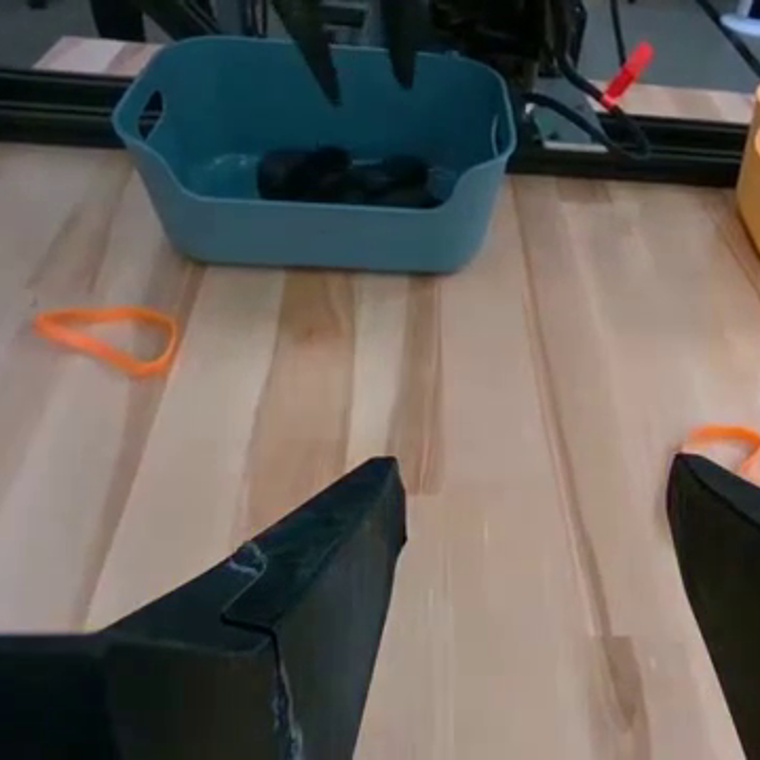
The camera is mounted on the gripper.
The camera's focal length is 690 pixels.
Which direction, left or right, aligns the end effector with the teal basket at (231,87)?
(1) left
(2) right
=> 1
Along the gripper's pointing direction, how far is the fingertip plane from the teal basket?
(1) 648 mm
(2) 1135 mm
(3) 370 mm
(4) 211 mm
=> 3
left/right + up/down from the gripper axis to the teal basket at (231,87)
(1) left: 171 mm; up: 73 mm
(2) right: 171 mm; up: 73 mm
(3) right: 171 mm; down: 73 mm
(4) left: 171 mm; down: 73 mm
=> 1
